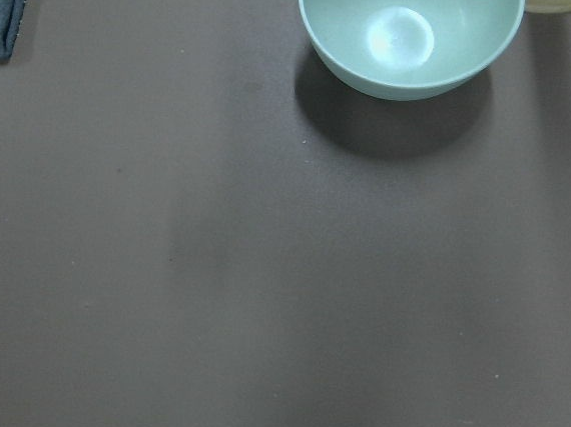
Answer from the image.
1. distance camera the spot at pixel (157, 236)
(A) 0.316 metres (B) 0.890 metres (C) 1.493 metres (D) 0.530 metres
(A)
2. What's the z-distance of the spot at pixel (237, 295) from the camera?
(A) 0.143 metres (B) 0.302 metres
(B)
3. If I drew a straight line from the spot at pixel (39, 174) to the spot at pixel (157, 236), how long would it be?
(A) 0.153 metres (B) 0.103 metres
(B)
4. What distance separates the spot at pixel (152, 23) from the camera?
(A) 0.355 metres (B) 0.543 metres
(A)
